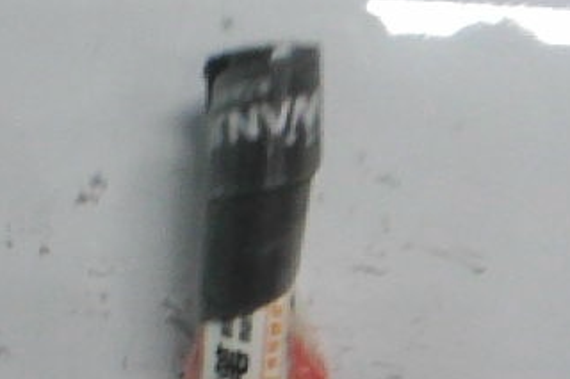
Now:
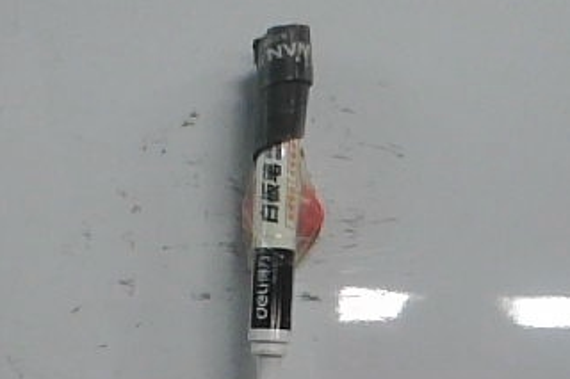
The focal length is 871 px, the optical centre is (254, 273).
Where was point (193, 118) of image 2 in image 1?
[96, 187]
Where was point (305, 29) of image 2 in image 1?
[310, 58]
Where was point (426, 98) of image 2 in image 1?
[540, 164]
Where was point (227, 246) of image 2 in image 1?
out of view
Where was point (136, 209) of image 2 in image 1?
[0, 352]
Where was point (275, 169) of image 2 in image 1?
[238, 362]
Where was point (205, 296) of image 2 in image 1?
out of view
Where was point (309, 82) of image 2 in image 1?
[311, 175]
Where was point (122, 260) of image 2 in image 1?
out of view
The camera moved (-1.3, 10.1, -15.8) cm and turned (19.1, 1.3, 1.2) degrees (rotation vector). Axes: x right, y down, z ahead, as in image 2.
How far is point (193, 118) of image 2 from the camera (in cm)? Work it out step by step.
Same point in image 1: (96, 187)
Lens distortion: small
Without the rotation = (96, 187) rotated by (-19.1, -1.3, -1.2) degrees = (73, 485)
Shift in y = 485 - 118 = 367 px
Pixels from centre = 485 - 273 = 212 px
Depth = (focal length · move down - pixels from centre · move ahead) / shift = (871 · 10.1 - 212 · (-15.8)) / 367 = (8797.1 - (-3349.6)) / 367 = 12146.7 / 367 = 33.1 cm
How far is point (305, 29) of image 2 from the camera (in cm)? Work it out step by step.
Same point in image 1: (310, 58)
Lens distortion: small
Without the rotation = (310, 58) rotated by (-19.1, -1.3, -1.2) degrees = (287, 352)
Shift in y = 352 - 29 = 323 px
Pixels from centre = 352 - 273 = 79 px
Depth = (focal length · move down - pixels from centre · move ahead) / shift = (871 · 10.1 - 79 · (-15.8)) / 323 = (8797.1 - (-1248.2)) / 323 = 10045.3 / 323 = 31.1 cm
